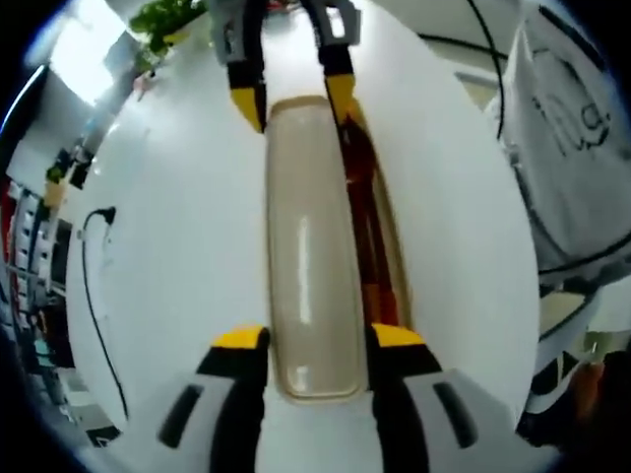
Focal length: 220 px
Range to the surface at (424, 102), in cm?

17.5 cm

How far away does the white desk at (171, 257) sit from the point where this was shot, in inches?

7.7 in

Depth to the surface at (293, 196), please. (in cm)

13.7 cm

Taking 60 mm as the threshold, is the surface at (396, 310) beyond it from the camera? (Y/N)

Y

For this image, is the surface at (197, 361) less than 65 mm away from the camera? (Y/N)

N

